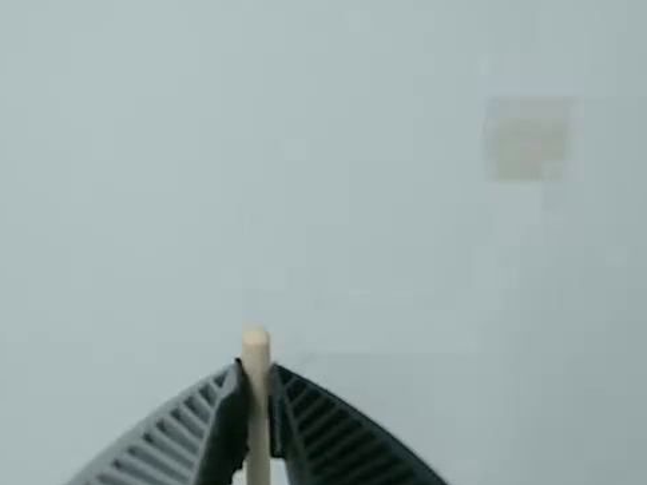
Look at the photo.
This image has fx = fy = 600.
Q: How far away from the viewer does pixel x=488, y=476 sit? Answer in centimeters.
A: The z-distance from the camera to pixel x=488, y=476 is 46.4 cm.
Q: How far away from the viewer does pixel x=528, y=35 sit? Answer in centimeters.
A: The z-distance from the camera to pixel x=528, y=35 is 35.3 cm.
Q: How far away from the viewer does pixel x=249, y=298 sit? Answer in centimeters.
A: The z-distance from the camera to pixel x=249, y=298 is 39.3 cm.
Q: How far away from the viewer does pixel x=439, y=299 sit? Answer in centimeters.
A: The z-distance from the camera to pixel x=439, y=299 is 40.6 cm.
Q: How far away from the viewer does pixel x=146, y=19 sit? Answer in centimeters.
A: The z-distance from the camera to pixel x=146, y=19 is 33.5 cm.
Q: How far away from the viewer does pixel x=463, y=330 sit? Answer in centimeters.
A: The z-distance from the camera to pixel x=463, y=330 is 41.6 cm.
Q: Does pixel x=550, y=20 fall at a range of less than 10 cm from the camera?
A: No
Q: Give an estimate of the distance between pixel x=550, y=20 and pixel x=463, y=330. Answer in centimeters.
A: Taking depth into account, pixel x=550, y=20 and pixel x=463, y=330 are 19.9 cm apart.
